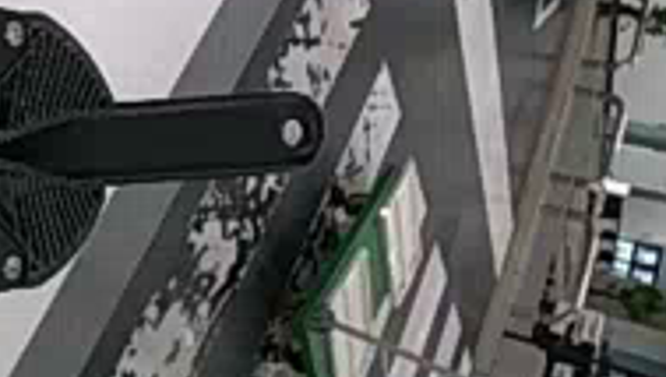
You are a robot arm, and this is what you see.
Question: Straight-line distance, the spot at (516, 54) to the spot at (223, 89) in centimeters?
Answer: 394 cm

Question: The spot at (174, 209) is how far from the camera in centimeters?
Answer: 201 cm

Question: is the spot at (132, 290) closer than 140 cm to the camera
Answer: No

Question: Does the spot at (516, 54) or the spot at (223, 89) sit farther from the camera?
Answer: The spot at (516, 54)

